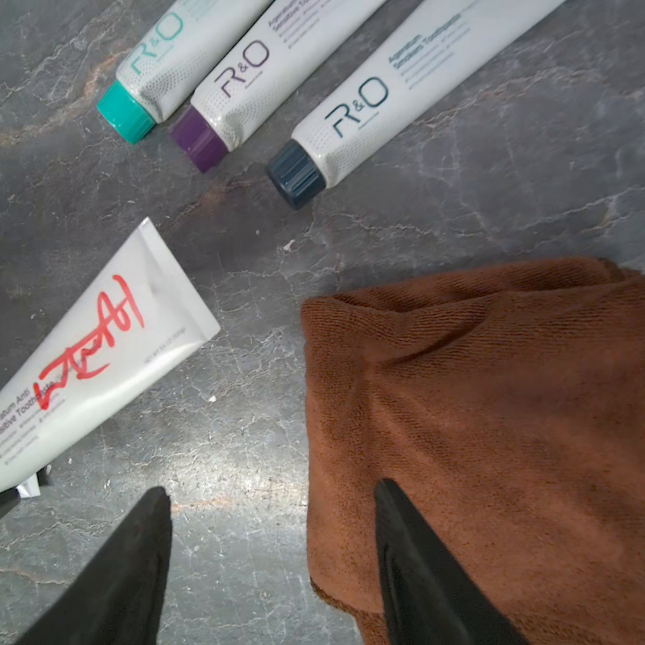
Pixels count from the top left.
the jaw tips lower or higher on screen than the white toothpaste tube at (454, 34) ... lower
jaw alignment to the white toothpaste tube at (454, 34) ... right 8.3 centimeters and up 12.1 centimeters
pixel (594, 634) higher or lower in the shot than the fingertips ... lower
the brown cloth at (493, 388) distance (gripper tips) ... 11.5 centimeters
